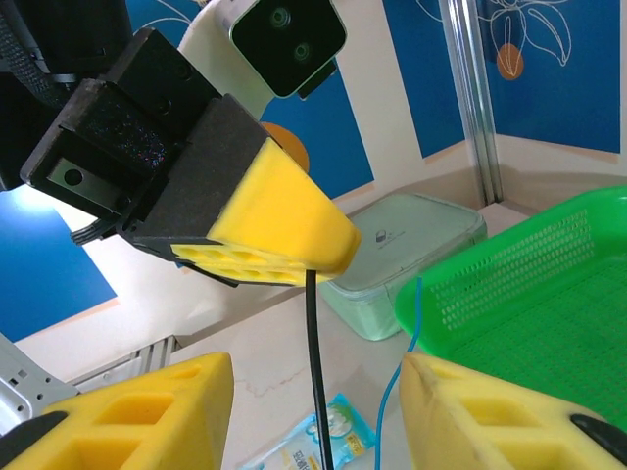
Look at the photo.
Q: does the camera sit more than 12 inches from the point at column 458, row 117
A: yes
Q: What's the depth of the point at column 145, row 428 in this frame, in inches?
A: 2.4
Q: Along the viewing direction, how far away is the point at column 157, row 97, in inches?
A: 5.2
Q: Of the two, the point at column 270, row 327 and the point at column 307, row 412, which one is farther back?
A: point at column 270, row 327
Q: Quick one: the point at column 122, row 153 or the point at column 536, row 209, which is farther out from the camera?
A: point at column 536, row 209
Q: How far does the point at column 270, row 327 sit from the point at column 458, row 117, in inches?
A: 21.4
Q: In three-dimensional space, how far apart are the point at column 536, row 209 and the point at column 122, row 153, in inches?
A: 30.4
